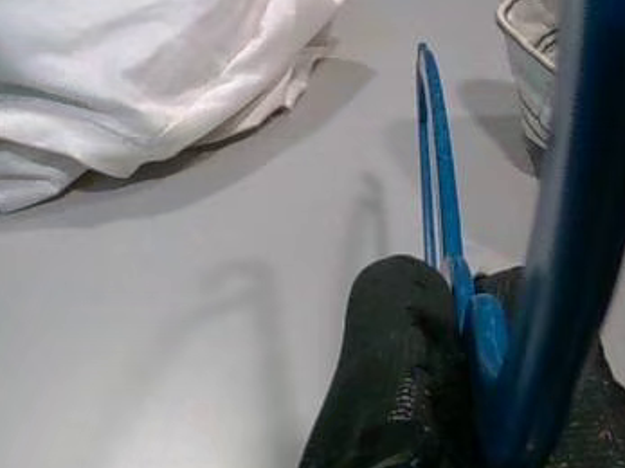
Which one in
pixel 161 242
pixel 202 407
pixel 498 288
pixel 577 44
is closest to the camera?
pixel 577 44

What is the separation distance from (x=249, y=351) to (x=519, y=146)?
17.0 cm

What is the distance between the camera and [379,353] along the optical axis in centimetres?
6.9

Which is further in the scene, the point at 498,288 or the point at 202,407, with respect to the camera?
the point at 202,407

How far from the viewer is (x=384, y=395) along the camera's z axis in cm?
6.3

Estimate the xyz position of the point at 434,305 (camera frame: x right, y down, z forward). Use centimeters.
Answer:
(1.3, 0.8, 7.7)

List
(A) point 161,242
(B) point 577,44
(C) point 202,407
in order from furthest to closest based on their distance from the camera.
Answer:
1. (A) point 161,242
2. (C) point 202,407
3. (B) point 577,44

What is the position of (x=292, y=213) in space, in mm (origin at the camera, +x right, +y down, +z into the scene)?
(-7, -8, 280)

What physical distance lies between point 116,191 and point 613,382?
0.807 ft

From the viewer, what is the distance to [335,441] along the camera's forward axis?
2.45 inches

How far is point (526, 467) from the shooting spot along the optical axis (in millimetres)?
59

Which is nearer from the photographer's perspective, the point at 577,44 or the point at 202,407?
the point at 577,44

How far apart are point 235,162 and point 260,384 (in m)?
0.124

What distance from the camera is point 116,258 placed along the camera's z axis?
0.838ft

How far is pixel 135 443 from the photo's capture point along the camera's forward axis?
19.1cm

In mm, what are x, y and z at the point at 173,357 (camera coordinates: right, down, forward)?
(-40, 36, 217)

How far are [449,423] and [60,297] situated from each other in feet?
0.653

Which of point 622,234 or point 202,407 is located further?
point 202,407

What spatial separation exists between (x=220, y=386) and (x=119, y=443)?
0.030 metres

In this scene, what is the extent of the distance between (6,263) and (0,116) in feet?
0.243

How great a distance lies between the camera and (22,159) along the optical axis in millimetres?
302

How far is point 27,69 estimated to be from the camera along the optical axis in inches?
11.74

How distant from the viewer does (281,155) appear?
0.314 metres
